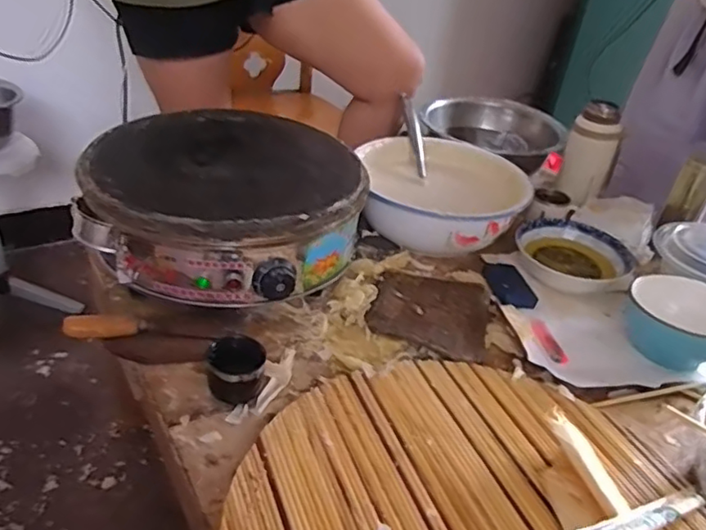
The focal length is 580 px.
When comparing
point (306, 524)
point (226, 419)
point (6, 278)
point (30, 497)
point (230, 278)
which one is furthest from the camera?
point (6, 278)

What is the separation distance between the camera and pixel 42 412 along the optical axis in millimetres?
1197

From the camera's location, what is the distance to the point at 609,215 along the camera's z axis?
95.3cm

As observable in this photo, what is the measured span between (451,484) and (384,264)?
0.382 m

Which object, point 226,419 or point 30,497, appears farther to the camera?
point 30,497

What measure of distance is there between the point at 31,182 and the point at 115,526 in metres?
1.096

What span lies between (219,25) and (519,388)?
2.841 ft

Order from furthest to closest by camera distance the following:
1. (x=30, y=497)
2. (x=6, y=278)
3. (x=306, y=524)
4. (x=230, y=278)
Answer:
(x=6, y=278) → (x=30, y=497) → (x=230, y=278) → (x=306, y=524)

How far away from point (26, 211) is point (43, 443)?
2.783ft

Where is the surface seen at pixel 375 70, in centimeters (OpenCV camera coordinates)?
(4.4, -37.2, 113.0)

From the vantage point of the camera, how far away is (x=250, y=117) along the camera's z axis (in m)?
0.946

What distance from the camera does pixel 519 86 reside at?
250.3 cm

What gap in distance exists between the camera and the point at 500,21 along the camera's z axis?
2.375 meters

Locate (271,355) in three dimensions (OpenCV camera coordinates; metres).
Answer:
(-0.099, 0.109, 0.692)

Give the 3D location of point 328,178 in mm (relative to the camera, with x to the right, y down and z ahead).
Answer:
(-34, -118, 796)

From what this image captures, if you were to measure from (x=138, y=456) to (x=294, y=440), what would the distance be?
0.674 m

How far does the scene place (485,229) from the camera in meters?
0.866

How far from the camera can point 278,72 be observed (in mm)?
1747

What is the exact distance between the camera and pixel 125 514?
991 mm

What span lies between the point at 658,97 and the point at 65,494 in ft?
4.372

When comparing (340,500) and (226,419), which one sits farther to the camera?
(226,419)

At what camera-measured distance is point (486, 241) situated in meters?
0.881

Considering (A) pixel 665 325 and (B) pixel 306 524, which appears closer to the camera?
(B) pixel 306 524
